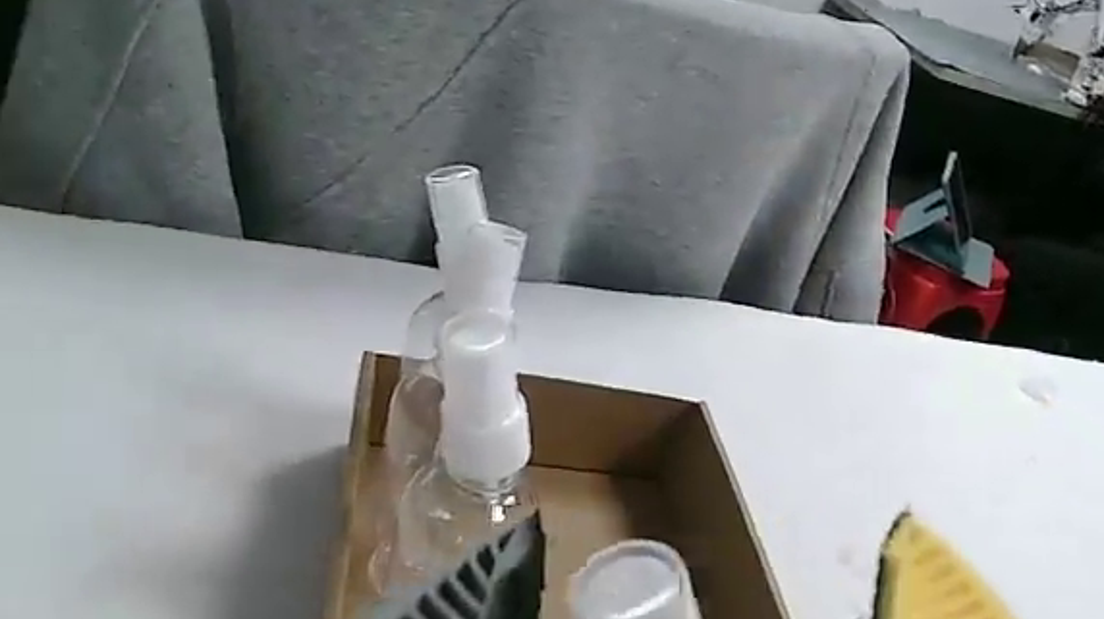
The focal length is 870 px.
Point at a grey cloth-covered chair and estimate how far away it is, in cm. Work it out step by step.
Location: (485, 101)
Edges: (23, 23), (895, 146)
Span in the image = sqrt((895 - 23)^2 + (146 - 23)^2) = 881 px
Real span: about 47.5 cm
Distance = focal length * real span / span in the image = 870 * 47.5 / 881 = 46.9 cm
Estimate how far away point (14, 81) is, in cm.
42.7
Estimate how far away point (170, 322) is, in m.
0.39
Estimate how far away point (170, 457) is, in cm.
33.0
